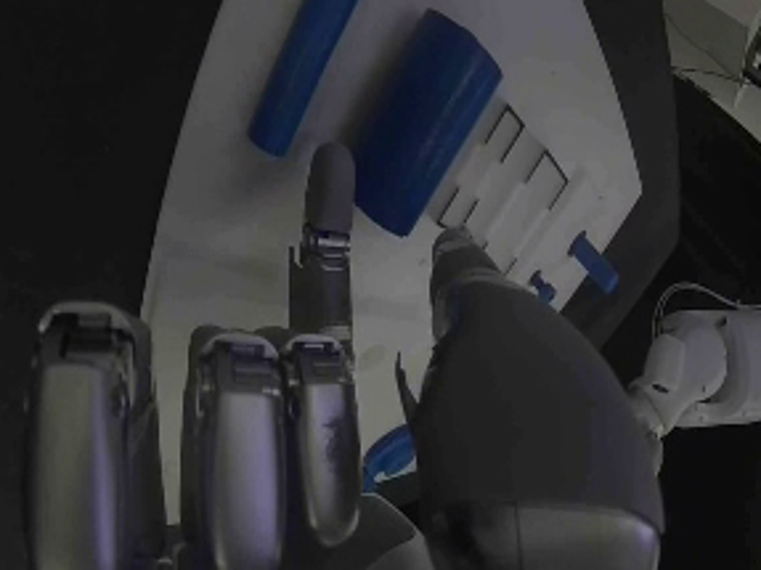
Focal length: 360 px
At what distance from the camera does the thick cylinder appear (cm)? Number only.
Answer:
11.0
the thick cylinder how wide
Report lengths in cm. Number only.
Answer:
3.1
